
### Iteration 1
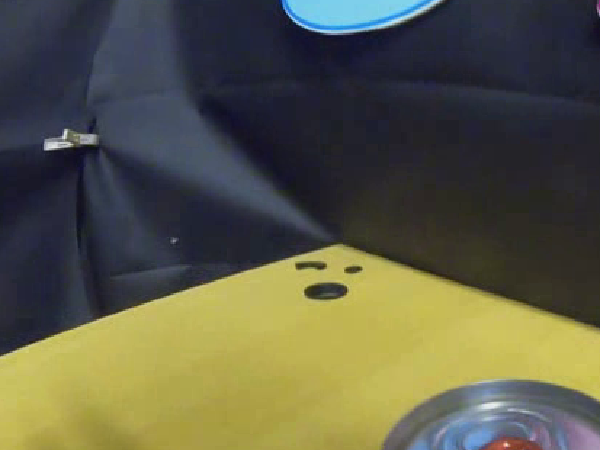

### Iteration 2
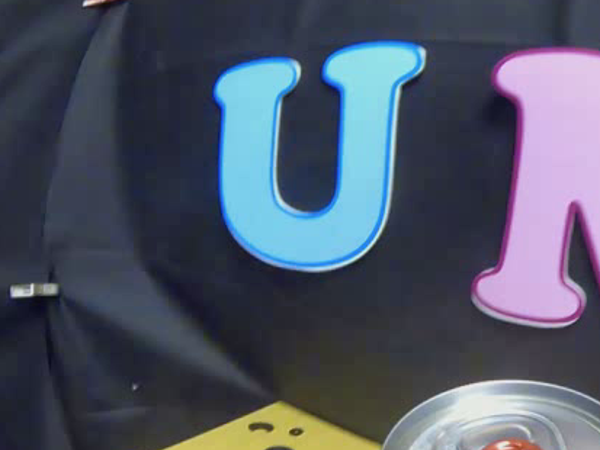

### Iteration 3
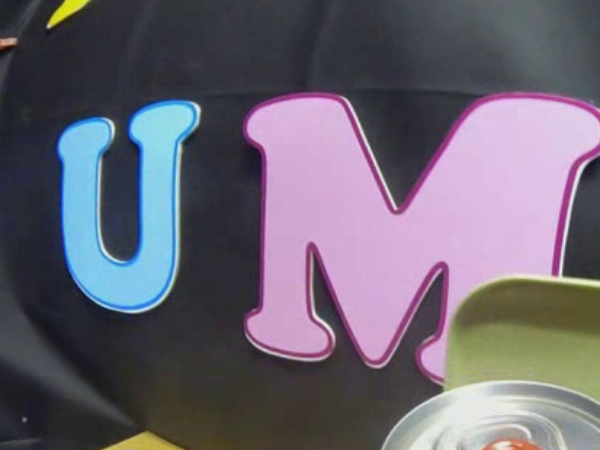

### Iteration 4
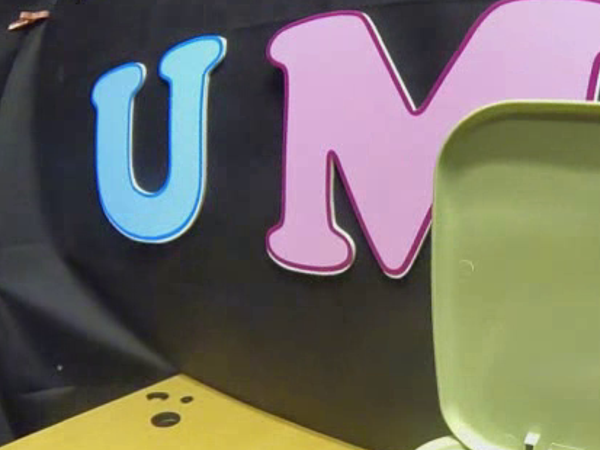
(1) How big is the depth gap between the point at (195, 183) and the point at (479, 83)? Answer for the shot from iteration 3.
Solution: 7.1 inches
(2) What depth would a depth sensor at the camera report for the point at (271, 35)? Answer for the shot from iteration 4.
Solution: 18.9 inches
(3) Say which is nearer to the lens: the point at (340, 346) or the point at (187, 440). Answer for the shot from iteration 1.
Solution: the point at (187, 440)
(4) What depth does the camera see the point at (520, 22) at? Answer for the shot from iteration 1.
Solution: 13.0 inches
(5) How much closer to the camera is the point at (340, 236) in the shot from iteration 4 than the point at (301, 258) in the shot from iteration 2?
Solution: 5.2 inches
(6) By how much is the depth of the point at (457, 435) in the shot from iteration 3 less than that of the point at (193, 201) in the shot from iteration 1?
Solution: 28.7 inches
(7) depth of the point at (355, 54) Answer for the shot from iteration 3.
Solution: 16.7 inches
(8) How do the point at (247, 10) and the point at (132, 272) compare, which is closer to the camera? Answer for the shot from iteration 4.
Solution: the point at (247, 10)
